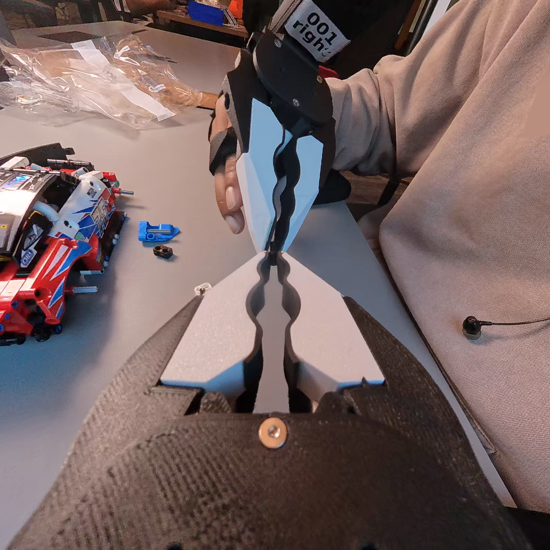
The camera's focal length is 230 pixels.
Input: between the black connector at (x=163, y=251) and the spot at (x=497, y=271) which is further from camera
A) the spot at (x=497, y=271)
B) the black connector at (x=163, y=251)
Output: B) the black connector at (x=163, y=251)
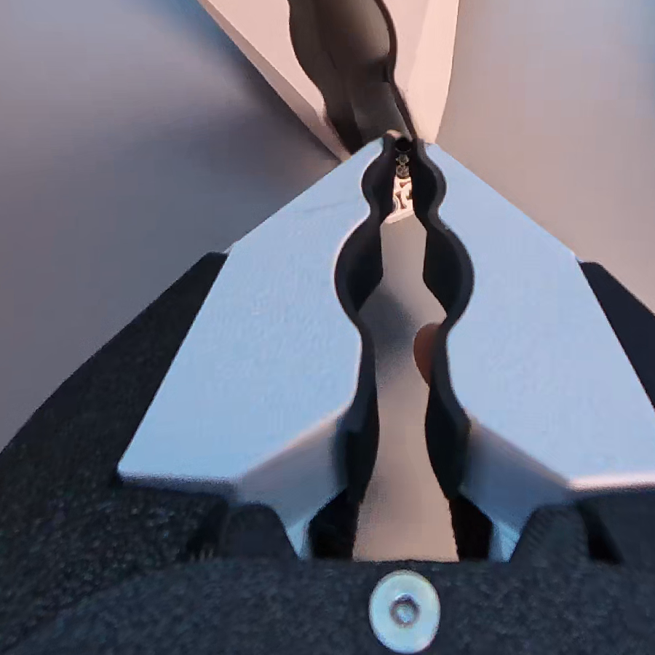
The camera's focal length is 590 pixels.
Input: between the spot at (x=136, y=393) and the spot at (x=356, y=298) which is further from camera
A) the spot at (x=356, y=298)
B) the spot at (x=136, y=393)
Output: A) the spot at (x=356, y=298)
